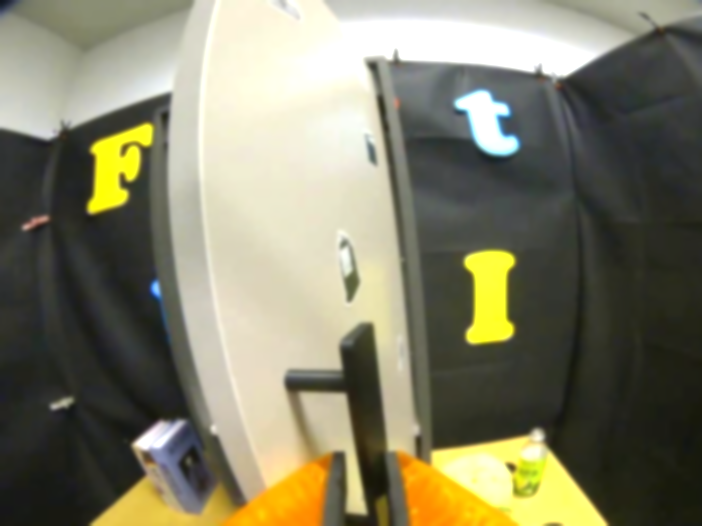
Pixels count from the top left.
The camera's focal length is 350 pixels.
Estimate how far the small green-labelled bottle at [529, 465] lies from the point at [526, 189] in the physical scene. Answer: 825 millimeters.
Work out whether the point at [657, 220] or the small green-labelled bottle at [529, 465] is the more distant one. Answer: The point at [657, 220].
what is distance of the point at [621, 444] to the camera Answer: 678 millimeters.
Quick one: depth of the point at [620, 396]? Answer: 734 millimeters.
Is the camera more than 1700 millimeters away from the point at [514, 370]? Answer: No.
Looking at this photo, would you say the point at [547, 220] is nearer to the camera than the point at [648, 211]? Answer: No.
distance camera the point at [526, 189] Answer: 918 millimeters.
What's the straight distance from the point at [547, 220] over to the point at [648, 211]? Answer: 320 millimeters.
